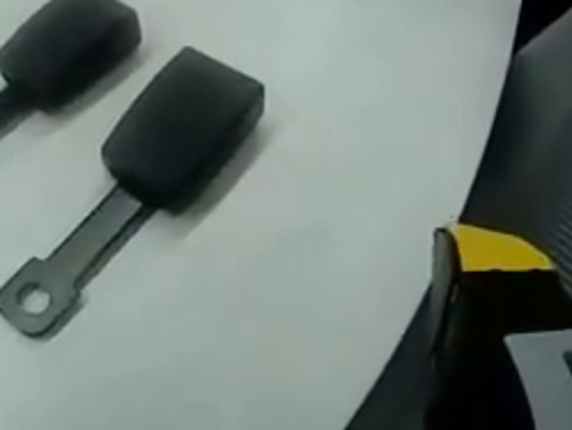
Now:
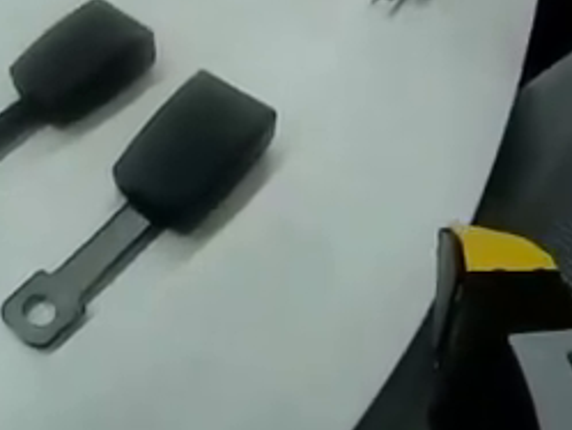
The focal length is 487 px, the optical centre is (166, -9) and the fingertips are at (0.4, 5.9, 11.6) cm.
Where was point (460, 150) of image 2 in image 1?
[455, 119]
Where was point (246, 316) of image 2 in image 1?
[244, 296]
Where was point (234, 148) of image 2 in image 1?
[222, 126]
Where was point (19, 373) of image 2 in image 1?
[15, 364]
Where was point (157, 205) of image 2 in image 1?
[148, 188]
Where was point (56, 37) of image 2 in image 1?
[40, 23]
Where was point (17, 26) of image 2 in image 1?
[1, 17]
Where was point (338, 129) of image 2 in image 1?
[329, 102]
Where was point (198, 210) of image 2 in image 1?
[189, 191]
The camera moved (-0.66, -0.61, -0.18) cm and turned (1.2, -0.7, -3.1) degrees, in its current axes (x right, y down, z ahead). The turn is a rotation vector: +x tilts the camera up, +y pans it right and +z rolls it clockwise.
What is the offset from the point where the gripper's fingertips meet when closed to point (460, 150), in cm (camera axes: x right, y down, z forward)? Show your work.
Match in image 1: (455, 119)
Lens distortion: too large to triangulate
Estimated depth: about 23.6 cm
Right of the camera: about 17.2 cm
Down from the camera: about 9.3 cm
Offset = (right, down, depth) - fingertips = (17.2, 9.3, 23.6) - (0.4, 5.9, 11.6) = (16.8, 3.4, 12.0) cm
Between the fingers? no
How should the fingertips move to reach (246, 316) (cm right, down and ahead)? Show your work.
Match in image 1: (244, 296)
Lens distortion: too large to triangulate
Estimated depth: about 17.0 cm
Right of the camera: about 3.4 cm
Down from the camera: about 13.6 cm
Offset = (right, down, depth) - fingertips = (3.4, 13.6, 17.0) - (0.4, 5.9, 11.6) = (3.0, 7.7, 5.4) cm
Between the fingers? no
